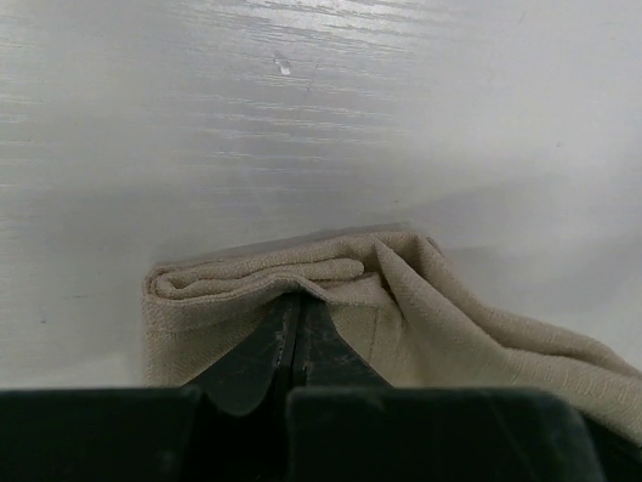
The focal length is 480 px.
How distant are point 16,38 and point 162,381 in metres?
0.10

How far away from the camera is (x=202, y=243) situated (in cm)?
13.2

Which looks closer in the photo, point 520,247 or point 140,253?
point 140,253

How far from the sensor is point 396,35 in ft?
0.42

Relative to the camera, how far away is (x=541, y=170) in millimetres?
174

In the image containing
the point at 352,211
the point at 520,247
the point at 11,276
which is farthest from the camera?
the point at 520,247

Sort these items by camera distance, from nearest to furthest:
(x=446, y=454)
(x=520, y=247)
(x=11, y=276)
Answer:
1. (x=446, y=454)
2. (x=11, y=276)
3. (x=520, y=247)

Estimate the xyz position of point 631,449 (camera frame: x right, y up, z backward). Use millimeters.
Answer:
(81, -54, -121)

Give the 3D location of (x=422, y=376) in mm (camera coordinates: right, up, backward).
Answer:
(36, -48, -166)

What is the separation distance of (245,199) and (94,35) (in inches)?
2.06

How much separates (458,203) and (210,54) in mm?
95

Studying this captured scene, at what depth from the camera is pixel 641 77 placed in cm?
17.3

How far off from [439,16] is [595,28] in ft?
0.20

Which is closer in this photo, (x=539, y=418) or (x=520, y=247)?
(x=539, y=418)

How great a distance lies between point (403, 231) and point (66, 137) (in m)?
0.10

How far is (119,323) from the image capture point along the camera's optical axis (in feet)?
0.44

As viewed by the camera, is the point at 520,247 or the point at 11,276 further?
the point at 520,247

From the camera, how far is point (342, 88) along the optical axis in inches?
5.07

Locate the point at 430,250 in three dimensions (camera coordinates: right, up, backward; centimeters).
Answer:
(3.6, -0.3, -15.8)

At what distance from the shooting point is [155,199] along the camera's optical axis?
12.2cm

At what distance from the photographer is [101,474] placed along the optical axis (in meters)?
0.03

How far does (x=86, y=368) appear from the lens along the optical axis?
0.14 metres

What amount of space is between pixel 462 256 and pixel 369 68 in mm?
82
